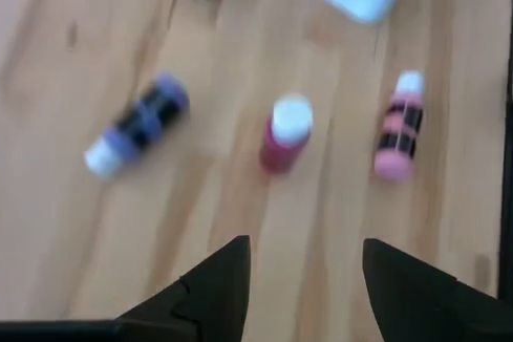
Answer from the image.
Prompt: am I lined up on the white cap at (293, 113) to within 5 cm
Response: yes

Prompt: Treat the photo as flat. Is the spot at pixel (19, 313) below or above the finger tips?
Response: below

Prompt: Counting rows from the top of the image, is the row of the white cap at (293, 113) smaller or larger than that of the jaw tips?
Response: smaller

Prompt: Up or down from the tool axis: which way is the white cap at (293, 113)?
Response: up

